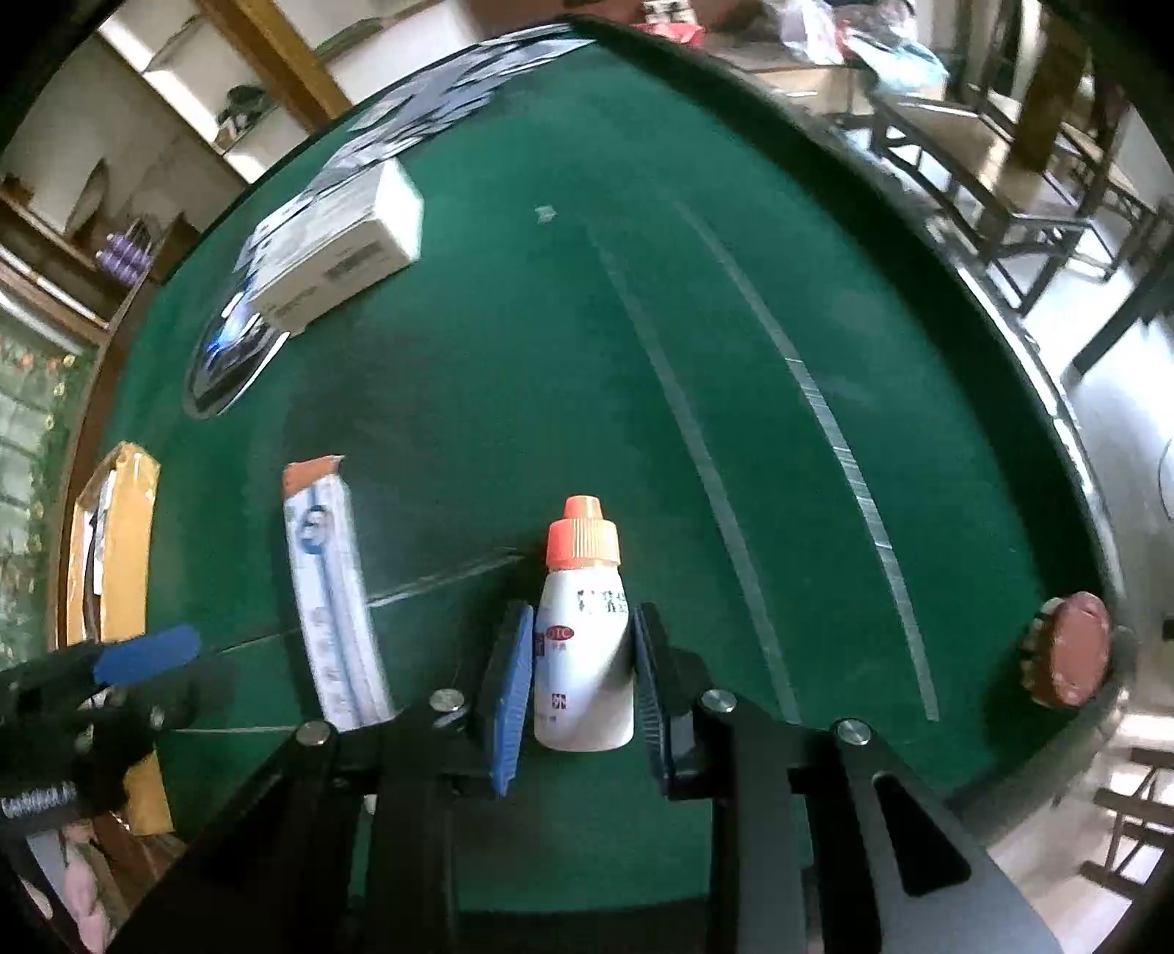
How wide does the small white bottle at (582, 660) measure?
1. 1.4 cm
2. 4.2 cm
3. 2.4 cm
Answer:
3.
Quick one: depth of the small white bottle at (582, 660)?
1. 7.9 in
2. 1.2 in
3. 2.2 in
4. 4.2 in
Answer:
4.
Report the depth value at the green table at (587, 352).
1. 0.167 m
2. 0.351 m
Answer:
1.
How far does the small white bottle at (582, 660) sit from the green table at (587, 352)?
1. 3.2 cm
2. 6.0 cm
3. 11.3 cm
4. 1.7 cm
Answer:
3.
